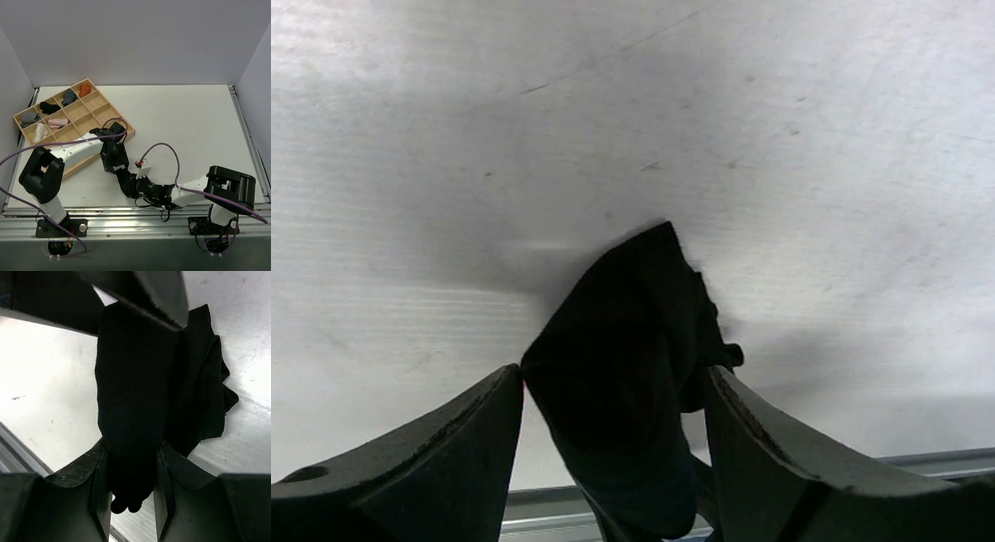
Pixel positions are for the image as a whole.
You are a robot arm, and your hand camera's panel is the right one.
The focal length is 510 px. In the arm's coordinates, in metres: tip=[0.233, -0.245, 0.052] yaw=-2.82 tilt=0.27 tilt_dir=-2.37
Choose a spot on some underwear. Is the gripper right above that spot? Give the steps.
Underwear: at (621, 350)
Going straight down, the gripper lands at: (614, 374)
Error right in the image ≈ 0.003 m
Error up in the image ≈ 0.003 m
Image right, in the arm's axes = (cos(yaw), sin(yaw)) = (cos(-2.82), sin(-2.82)) = (-0.949, -0.316)
Image up, in the arm's axes = (-sin(yaw), cos(yaw)) = (0.316, -0.949)
Move = error right * image right + error up * image up = 0.003 * (-0.949, -0.316) + 0.003 * (0.316, -0.949) = (-0.002, -0.004) m
Target = tip + move = (0.233, -0.245) + (-0.002, -0.004) = (0.231, -0.249) m
Length of the move = sqrt((-0.002)^2 + (-0.004)^2) = 0.004 m
Lined up (within 0.02 m)? 0.004 < 0.02, so yes
